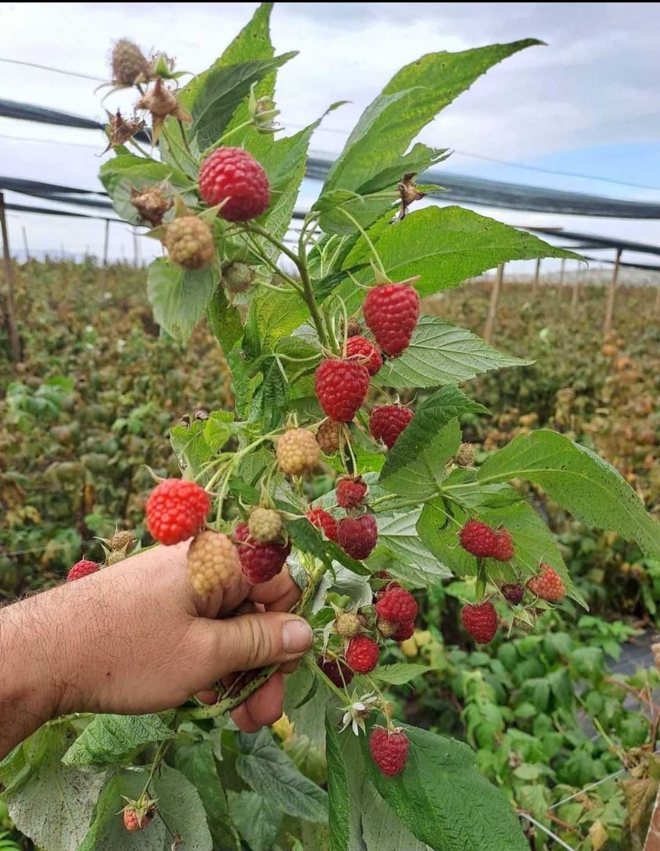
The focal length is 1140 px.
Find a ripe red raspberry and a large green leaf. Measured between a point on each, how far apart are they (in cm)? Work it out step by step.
Ripe red raspberry: at (392, 315), depth ~ 40.7 cm
Large green leaf: at (444, 249), depth ~ 47.1 cm
Difference across the image ~ 4.2 cm
Depth difference = 47.1 - 40.7 = 6.4 cm
Total distance = sqrt(difference across the image**2 + depth difference**2) = sqrt(4.2**2 + 6.4**2) = 7.7 cm
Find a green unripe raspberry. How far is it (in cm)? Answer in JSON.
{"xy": [189, 243], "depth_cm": 37.0}
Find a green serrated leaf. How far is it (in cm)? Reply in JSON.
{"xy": [441, 357], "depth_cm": 49.3}
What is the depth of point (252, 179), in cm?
38.1
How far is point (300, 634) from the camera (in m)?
0.51
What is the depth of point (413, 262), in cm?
47.5
